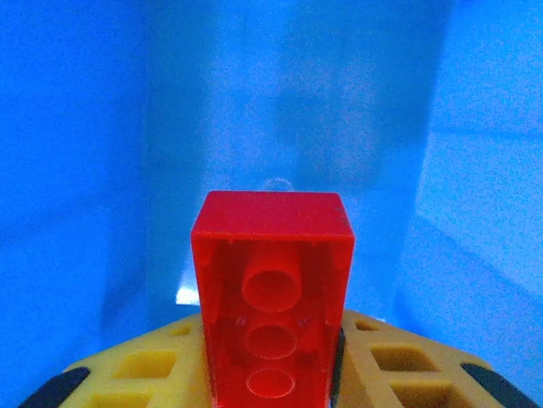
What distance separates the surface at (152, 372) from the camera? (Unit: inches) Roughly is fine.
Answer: roughly 3 in
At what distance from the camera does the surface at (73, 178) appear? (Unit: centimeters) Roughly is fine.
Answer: roughly 11 cm
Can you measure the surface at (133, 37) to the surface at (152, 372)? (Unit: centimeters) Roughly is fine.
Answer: roughly 12 cm
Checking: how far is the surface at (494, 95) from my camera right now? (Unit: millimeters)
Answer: roughly 107 mm
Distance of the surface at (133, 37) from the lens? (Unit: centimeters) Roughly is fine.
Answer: roughly 13 cm
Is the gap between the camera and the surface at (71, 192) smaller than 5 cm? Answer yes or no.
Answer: no
